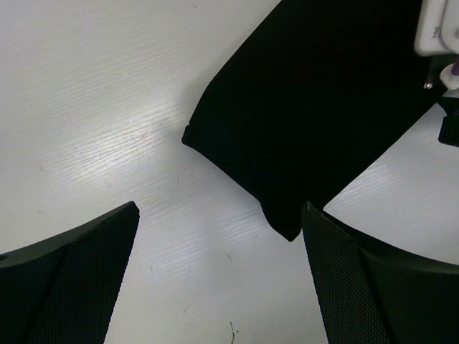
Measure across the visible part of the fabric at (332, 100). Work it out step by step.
Physical size ≈ 18.1 cm
Edges: (257, 28), (384, 149)
Apparent size = sqrt((384 - 257)^2 + (149 - 28)^2) = 175 px
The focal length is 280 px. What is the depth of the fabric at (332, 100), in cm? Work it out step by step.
Distance = focal length * physical size / apparent size = 280 * 18.1 / 175 = 29.0 cm
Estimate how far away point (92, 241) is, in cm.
9.9
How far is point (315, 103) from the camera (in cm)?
27.5
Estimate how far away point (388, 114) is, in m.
0.287
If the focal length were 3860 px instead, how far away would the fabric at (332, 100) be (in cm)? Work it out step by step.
Distance = focal length * physical size / apparent size = 3860 * 18.1 / 175 = 399.2 cm
